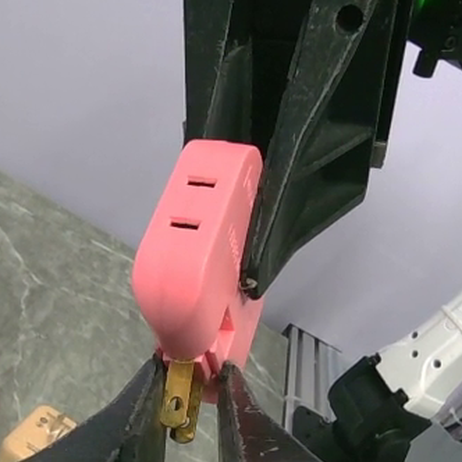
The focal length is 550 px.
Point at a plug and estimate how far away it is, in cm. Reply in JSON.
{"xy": [199, 251], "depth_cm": 11.6}
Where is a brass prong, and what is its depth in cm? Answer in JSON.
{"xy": [177, 401], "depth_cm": 13.0}
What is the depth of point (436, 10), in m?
0.244
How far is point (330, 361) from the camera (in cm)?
81.3
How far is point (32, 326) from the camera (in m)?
0.545
